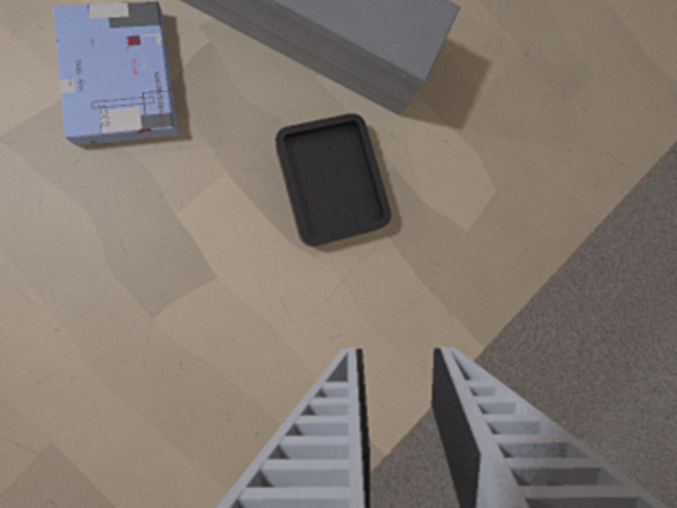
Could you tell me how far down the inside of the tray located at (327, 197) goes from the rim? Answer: about 8 millimetres
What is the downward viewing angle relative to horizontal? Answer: about 80 deg
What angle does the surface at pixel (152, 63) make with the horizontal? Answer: about 0 deg
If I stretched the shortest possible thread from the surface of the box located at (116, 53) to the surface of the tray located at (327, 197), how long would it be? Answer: about 55 millimetres
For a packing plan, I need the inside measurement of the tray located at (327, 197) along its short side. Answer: about 45 millimetres
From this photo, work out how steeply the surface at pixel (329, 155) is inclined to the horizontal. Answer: about 0 deg
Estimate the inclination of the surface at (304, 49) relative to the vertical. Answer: about 0 deg
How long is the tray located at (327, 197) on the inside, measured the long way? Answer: about 61 millimetres
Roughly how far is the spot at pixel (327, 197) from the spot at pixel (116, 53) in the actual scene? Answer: about 139 millimetres
